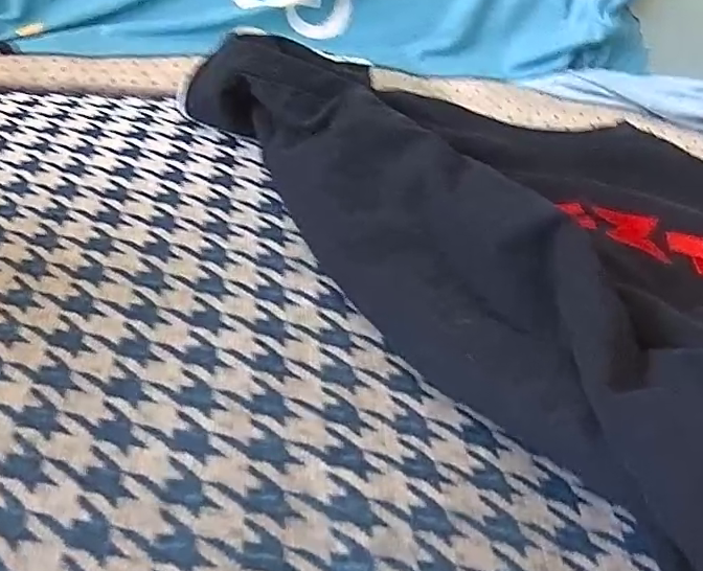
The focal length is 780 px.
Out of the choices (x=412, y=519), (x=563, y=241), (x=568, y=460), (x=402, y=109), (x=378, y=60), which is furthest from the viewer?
(x=378, y=60)

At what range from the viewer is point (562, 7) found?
0.52 metres

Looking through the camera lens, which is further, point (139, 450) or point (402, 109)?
point (402, 109)

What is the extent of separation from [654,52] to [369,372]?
0.40 metres

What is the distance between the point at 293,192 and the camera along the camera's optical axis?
352 millimetres

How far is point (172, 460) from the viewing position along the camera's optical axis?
0.750 ft

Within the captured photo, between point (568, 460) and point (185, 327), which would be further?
point (185, 327)

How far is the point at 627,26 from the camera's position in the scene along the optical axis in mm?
528

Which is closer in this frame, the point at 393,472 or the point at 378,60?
the point at 393,472

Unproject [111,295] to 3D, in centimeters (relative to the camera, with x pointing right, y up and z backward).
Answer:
(-9.3, -0.3, -29.6)

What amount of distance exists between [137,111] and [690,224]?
1.051 ft

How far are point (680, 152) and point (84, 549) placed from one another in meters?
0.42

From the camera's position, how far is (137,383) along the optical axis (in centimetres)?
25.6

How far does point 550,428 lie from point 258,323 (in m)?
0.12

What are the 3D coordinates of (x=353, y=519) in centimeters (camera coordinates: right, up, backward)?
(0.1, -6.8, -22.1)

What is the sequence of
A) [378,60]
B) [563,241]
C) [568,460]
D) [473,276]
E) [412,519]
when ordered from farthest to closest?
[378,60] → [473,276] → [563,241] → [568,460] → [412,519]

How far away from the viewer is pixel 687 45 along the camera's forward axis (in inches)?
21.17

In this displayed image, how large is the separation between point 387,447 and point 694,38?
454 mm

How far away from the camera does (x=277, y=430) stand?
0.816 ft

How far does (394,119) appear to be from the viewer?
1.170 feet

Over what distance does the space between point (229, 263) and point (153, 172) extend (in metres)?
0.09

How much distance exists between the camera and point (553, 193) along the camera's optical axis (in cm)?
40.6

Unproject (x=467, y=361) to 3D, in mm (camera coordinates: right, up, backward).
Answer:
(42, -26, -279)
